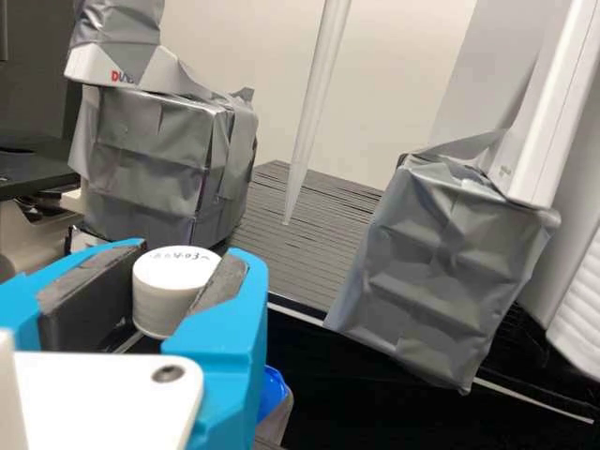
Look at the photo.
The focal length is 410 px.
Can you tell how far the surface at (69, 203) is from the camera? (Unit: centimetres)
34.1 centimetres
Depth of the surface at (408, 262) from the viewer? (Unit: centimetres)
23.3 centimetres
Where along the depth axis is the surface at (270, 279), counting from the camera? (Unit: centimetres)
31.6 centimetres
Along the viewing direction, how far away is the surface at (402, 258)? (Unit: centimetres)
23.3 centimetres
The surface at (371, 169) closer than the surface at (199, 269)? Yes or no?
no
